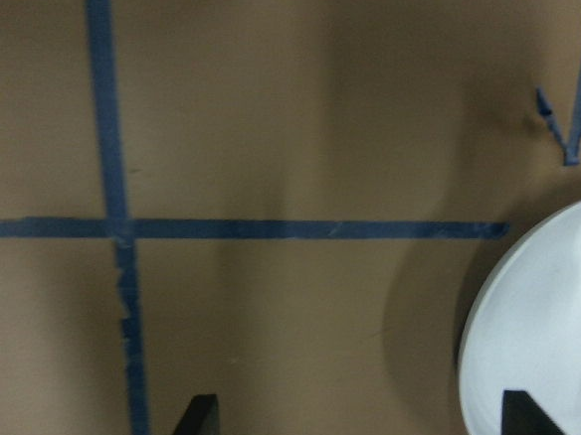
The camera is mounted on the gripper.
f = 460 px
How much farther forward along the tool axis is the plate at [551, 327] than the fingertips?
approx. 12.7 centimetres
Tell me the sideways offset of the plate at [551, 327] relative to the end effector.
right: 13.0 centimetres
